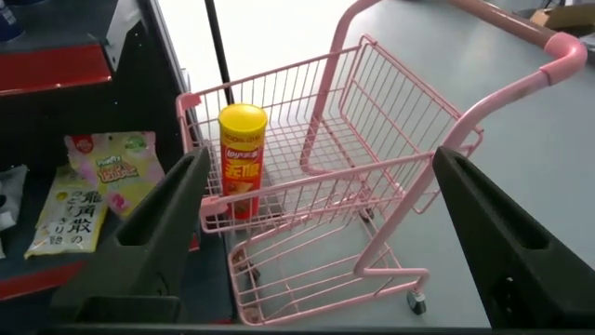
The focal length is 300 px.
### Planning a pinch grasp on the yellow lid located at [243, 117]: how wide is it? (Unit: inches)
My estimate is 2.6 inches.

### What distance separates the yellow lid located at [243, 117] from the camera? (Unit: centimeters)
That's 42.9 centimeters.

